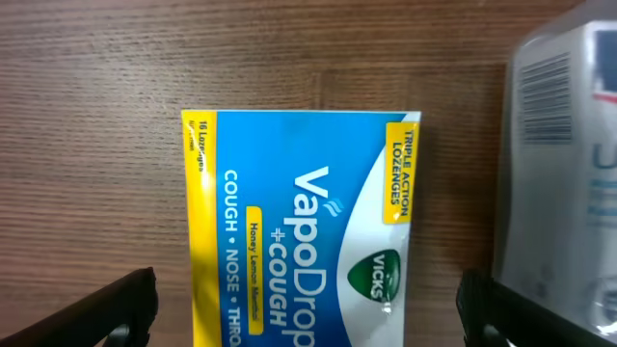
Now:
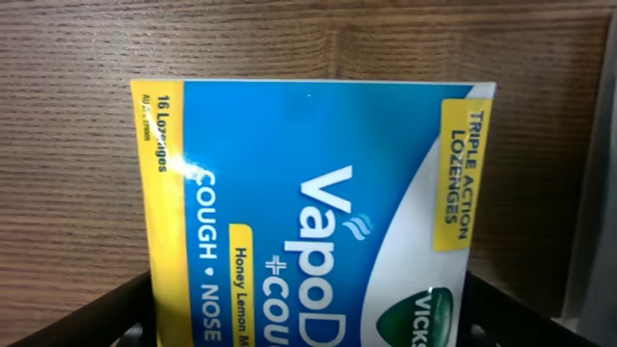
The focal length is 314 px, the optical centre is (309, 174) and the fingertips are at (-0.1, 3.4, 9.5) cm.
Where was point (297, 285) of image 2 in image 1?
[292, 248]
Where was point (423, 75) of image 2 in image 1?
[382, 104]
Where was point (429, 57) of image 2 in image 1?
[386, 91]
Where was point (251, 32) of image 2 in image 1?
[258, 74]
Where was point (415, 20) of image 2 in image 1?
[375, 66]
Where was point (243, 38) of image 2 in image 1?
[253, 78]
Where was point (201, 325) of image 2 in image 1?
[225, 279]
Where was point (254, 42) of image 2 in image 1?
[261, 81]
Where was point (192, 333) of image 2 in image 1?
[218, 286]
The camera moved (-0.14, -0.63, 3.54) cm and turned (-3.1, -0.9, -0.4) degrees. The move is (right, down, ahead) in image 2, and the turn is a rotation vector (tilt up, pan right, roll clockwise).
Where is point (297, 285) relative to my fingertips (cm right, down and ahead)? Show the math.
Match in image 1: (292, 248)
Lens distortion: small
Without the rotation = (292, 248) rotated by (3.1, 0.9, 0.4) degrees = (297, 230)
Disparity in y = 230 − 285 = -55 px
Pixels from centre = 230 − 174 = 56 px
Depth = (focal length × move down − pixels from centre × move ahead) / disparity = (314 × (-0.63) − 56 × 3.54) / (-55) = (-197.82 − 198.24) / (-55) = -396.06 / (-55) = 7.2 cm
Right of the camera = (x − centre x) × depth / focal length = (297 − 309) × 7.2 / 314 = -0.3 cm
Down from the camera = (y − centre y) × depth / focal length = (285 − 174) × 7.2 / 314 = 2.5 cm
Offset = (right, down, depth) − fingertips = (-0.3, 2.5, 7.2) − (-0.1, 3.4, 9.5) = (-0.2, -0.9, -2.3) cm
If I closed now, would that point be between the fingertips? maybe
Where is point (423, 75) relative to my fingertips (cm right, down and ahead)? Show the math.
Match in image 1: (382, 104)
Lens distortion: small
Without the rotation = (382, 104) rotated by (3.1, 0.9, 0.4) degrees = (389, 86)
Disparity in x = 389 − 423 = -34 px
Pixels from centre = 389 − 309 = 80 px
Depth = (focal length × move right − pixels from centre × move ahead) / disparity = (314 × (-0.14) − 80 × 3.54) / (-34) = (-43.96 − 283.2) / (-34) = -327.16 / (-34) = 9.6 cm
Right of the camera = (x − centre x) × depth / focal length = (423 − 309) × 9.6 / 314 = 3.5 cm
Down from the camera = (y − centre y) × depth / focal length = (75 − 174) × 9.6 / 314 = -3.0 cm
Offset = (right, down, depth) − fingertips = (3.5, -3.0, 9.6) − (-0.1, 3.4, 9.5) = (3.6, -6.4, 0.1) cm
If I closed now, would that point be between the fingertips? no
